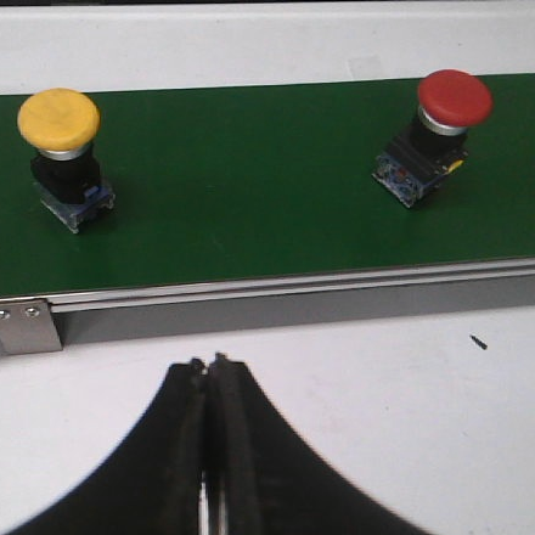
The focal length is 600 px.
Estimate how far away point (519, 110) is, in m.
0.425
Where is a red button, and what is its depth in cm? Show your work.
Pixel: (455, 97)
Opposite edges: (419, 92), (492, 104)
Apparent size = √((492 − 419)² + (104 − 92)²) = 74 px
Actual size ≈ 3.8 cm
Depth = focal length × actual size / apparent size = 600 × 3.8 / 74 = 30.8 cm
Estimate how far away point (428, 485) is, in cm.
36.1
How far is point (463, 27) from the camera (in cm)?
58.1
